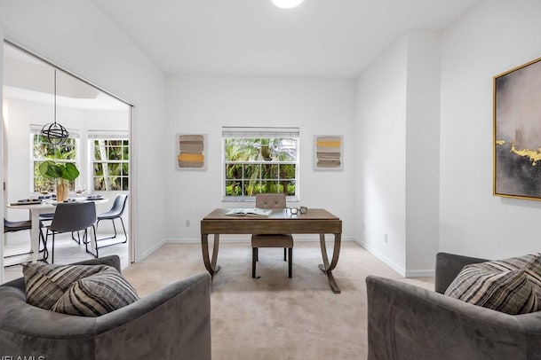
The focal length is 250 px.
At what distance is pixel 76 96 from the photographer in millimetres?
4300

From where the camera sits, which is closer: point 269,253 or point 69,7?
point 69,7

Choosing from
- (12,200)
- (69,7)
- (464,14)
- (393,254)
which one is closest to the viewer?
(69,7)

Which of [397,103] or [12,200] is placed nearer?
[397,103]

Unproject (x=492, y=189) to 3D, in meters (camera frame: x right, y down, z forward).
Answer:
(1.91, 0.08, 2.19)

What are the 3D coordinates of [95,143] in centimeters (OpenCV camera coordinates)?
(-365, -77, 525)

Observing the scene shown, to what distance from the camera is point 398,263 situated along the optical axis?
3.00 metres

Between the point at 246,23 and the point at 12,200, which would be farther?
the point at 12,200

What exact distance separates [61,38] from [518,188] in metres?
3.75

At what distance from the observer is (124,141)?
17.3ft

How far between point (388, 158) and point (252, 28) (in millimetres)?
2240

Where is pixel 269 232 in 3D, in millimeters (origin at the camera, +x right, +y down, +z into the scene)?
(-9, 539, 2573)

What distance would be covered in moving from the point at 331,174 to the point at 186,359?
3.65 m

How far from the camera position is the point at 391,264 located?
3143 millimetres

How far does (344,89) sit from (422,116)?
5.75ft

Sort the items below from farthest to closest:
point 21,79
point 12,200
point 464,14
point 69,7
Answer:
point 12,200
point 21,79
point 464,14
point 69,7

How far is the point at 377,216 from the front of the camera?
3556 mm

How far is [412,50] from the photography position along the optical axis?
2.84 m

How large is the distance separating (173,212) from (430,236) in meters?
3.65

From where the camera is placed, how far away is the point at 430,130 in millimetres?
2843

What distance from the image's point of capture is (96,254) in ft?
11.4

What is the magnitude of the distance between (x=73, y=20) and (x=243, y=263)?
9.74 ft

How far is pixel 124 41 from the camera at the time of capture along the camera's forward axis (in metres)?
2.90
